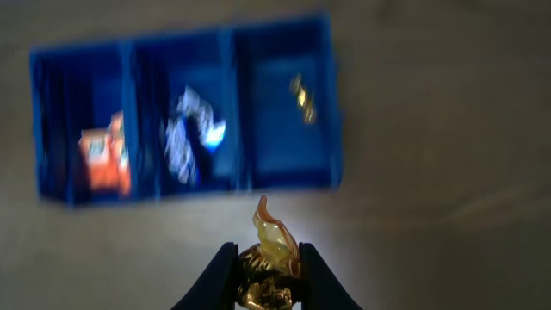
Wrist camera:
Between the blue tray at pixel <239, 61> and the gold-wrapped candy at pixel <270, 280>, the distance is 24.9 cm.
